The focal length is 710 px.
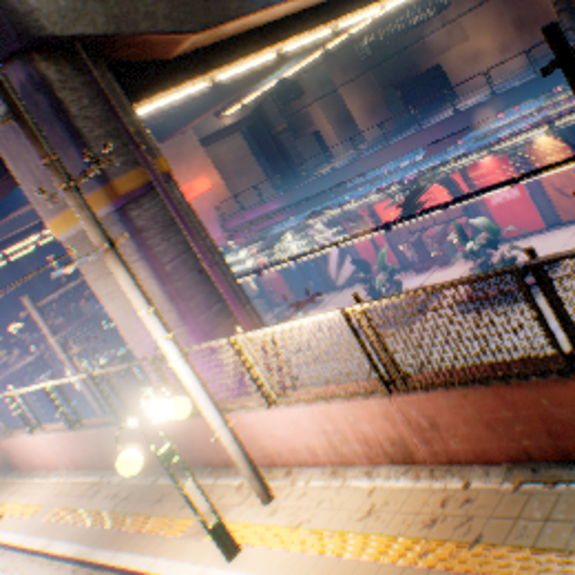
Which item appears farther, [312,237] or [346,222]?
[312,237]

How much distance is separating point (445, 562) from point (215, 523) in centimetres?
350

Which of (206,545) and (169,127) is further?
(169,127)

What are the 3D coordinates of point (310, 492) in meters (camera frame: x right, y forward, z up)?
(0.41, 10.05, -2.65)

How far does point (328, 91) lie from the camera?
225 feet

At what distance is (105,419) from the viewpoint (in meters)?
16.1

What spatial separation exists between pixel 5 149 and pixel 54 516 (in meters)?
7.42

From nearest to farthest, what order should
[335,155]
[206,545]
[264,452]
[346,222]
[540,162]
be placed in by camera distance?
[206,545]
[264,452]
[540,162]
[346,222]
[335,155]

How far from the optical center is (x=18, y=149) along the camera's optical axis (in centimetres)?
1529

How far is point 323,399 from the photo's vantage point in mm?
9448

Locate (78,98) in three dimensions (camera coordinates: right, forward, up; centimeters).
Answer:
(-380, 1381, 363)

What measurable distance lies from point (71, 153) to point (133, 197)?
1.37 metres

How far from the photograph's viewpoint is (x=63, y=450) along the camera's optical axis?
17886 millimetres

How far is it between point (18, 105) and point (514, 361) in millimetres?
6817

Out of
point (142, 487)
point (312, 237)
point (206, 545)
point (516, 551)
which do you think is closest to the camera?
point (516, 551)

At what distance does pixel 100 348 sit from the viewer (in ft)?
157

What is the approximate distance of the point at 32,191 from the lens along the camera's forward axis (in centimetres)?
1590

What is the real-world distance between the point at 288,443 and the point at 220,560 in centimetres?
170

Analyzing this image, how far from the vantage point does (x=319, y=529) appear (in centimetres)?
906

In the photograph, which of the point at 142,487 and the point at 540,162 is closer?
the point at 142,487

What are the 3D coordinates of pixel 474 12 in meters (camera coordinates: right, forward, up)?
(14.50, 51.10, 21.45)

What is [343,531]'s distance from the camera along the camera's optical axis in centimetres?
866

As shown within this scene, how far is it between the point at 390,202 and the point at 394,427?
102ft
